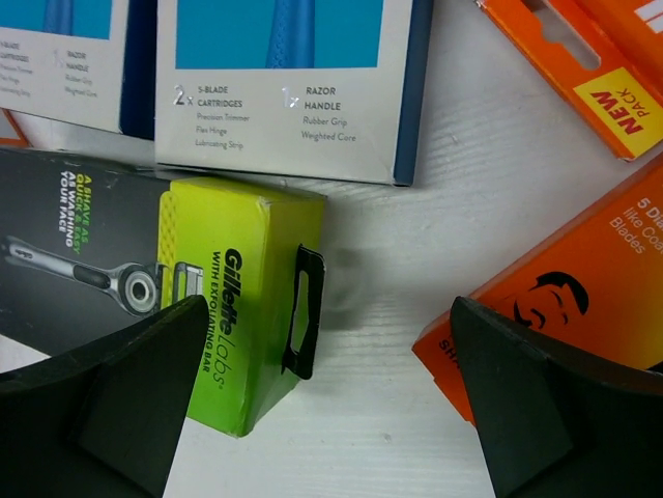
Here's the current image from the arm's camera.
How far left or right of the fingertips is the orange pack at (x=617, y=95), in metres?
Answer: 0.095 right
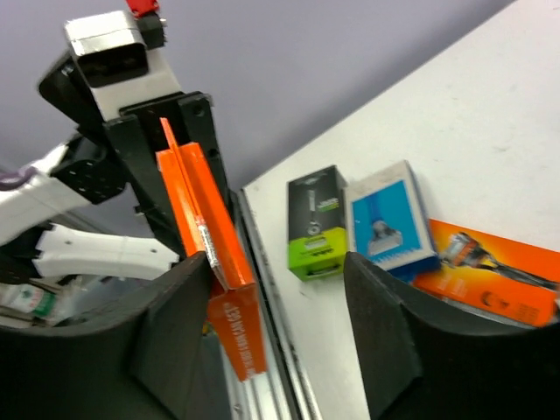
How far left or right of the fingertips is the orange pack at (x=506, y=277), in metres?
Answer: 0.268 right
